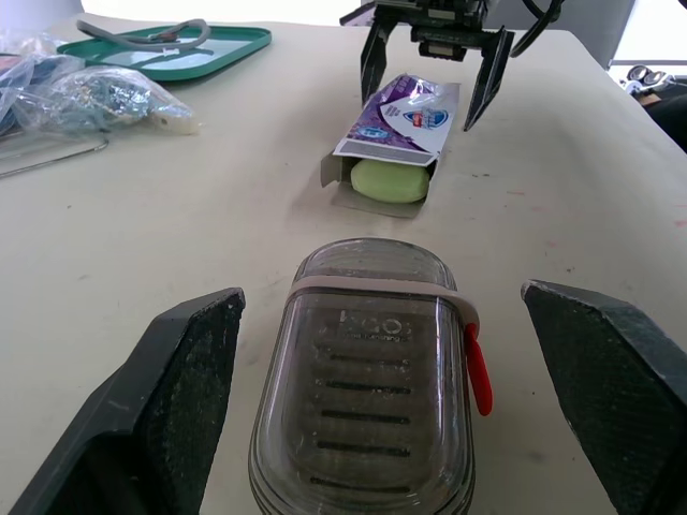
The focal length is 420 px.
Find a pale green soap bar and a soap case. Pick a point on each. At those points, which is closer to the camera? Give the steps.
Pale green soap bar: pixel (388, 179), depth ≈ 24.9 cm
Soap case: pixel (370, 408), depth ≈ 11.4 cm
Depths: 11.4 < 24.9
Closer: soap case
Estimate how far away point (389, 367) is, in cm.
12.3
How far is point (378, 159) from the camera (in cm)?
24.7
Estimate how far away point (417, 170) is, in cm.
24.8
